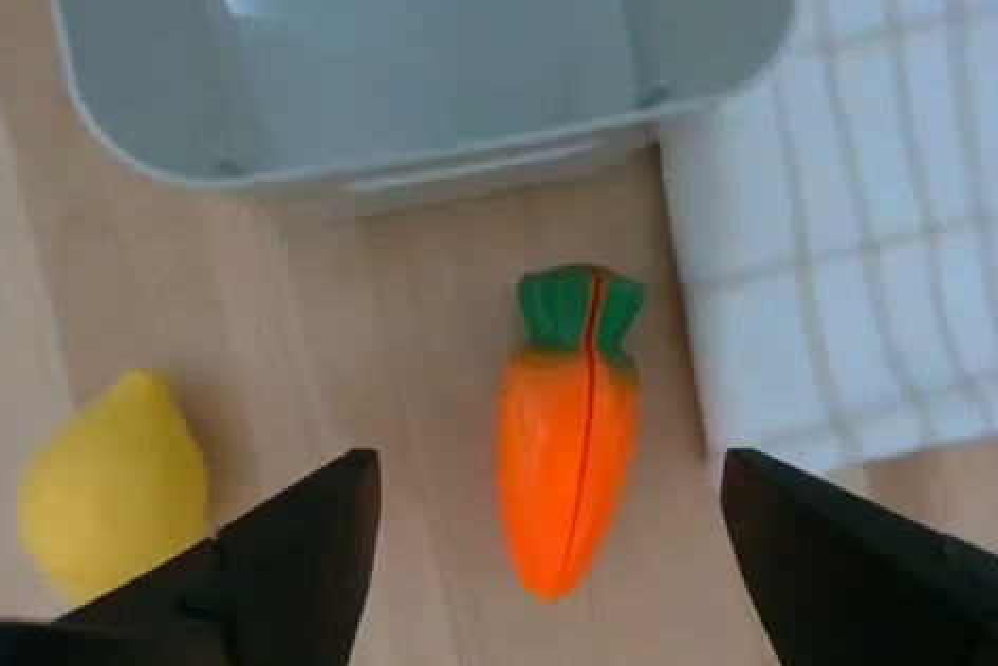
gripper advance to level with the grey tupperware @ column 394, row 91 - 0.118 m
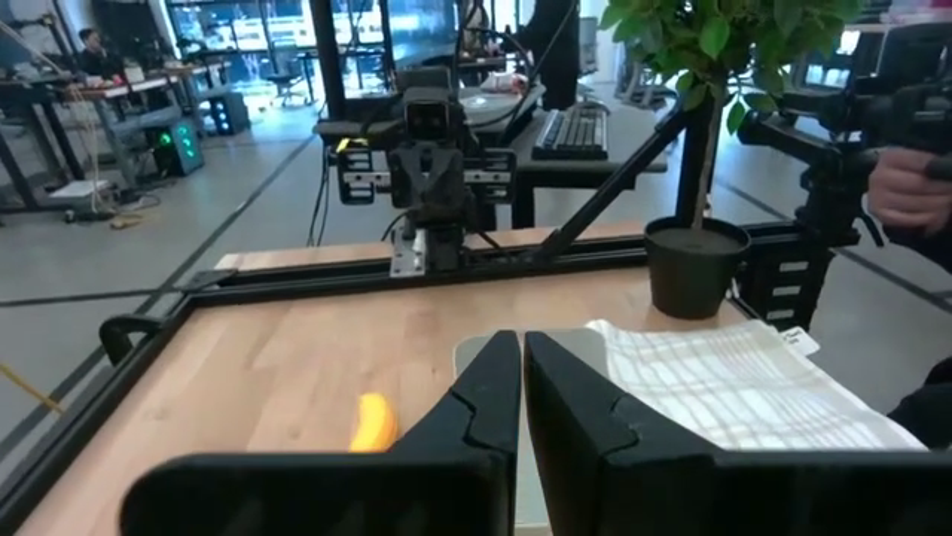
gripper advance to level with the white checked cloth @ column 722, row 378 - 0.311 m
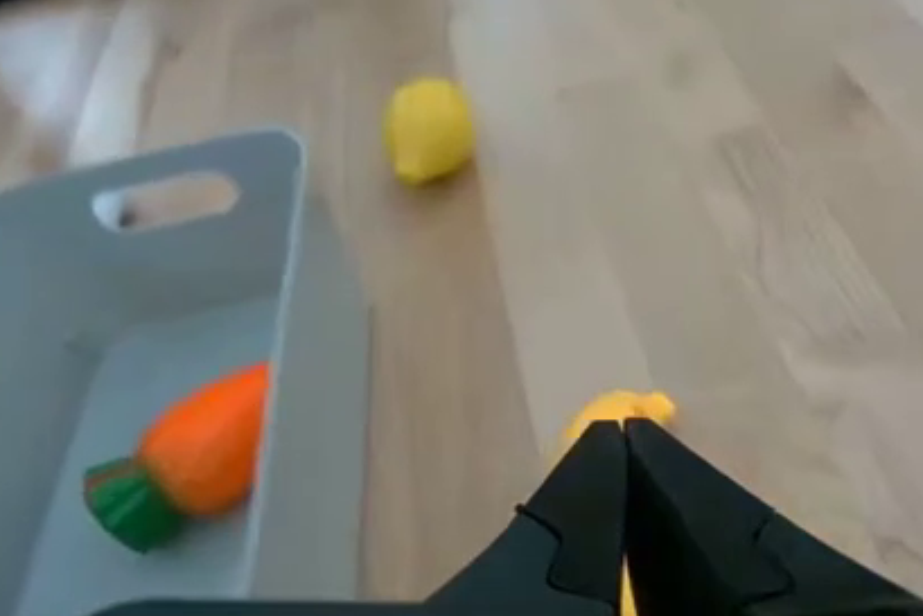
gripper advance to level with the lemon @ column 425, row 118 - 0.244 m
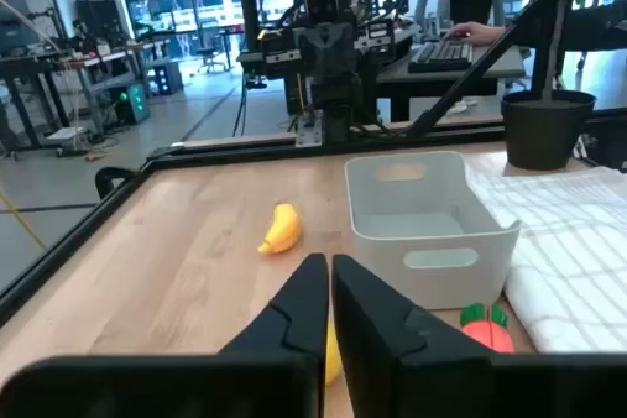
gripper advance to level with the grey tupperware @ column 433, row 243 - 0.186 m
